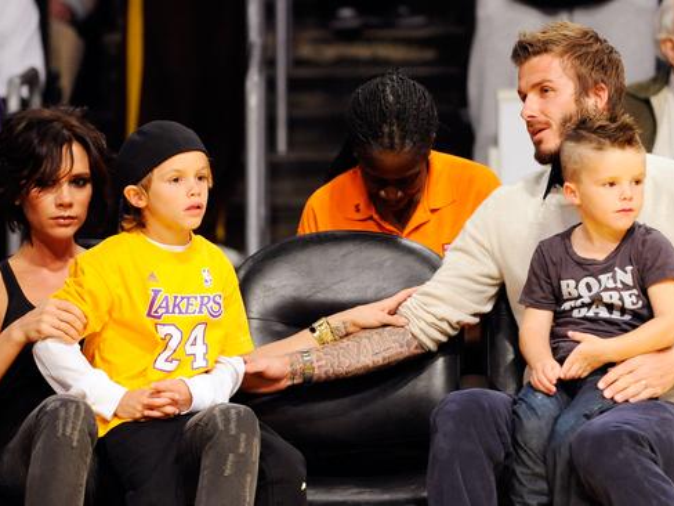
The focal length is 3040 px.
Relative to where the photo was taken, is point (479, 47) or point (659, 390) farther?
point (479, 47)

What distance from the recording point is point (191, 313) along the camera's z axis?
6.83 meters

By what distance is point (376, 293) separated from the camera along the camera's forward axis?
7.60 m

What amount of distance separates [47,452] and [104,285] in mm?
713

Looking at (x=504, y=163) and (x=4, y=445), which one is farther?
(x=504, y=163)

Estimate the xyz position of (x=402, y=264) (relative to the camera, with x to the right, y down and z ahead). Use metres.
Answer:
(0.16, 0.03, 7.64)

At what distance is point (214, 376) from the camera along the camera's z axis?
676 cm

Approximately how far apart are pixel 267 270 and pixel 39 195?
653mm

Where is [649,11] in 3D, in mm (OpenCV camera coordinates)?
(1197, -922, 11617)

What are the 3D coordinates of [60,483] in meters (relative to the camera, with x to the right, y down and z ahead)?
(-0.55, 0.46, 6.07)

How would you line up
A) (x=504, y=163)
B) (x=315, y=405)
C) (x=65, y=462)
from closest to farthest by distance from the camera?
(x=65, y=462) → (x=315, y=405) → (x=504, y=163)

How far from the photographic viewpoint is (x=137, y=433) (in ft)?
21.5

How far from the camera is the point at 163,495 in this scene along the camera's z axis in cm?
639

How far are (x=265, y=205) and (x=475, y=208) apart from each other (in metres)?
4.78

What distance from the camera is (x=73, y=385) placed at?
6582 millimetres

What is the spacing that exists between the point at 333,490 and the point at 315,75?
291 inches

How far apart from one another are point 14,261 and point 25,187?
0.68 feet

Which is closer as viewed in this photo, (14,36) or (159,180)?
(159,180)

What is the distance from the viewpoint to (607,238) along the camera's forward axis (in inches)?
268

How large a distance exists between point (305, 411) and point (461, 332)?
485 millimetres

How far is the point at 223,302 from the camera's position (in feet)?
23.0

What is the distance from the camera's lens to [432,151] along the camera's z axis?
906cm

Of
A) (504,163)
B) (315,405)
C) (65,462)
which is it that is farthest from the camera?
(504,163)
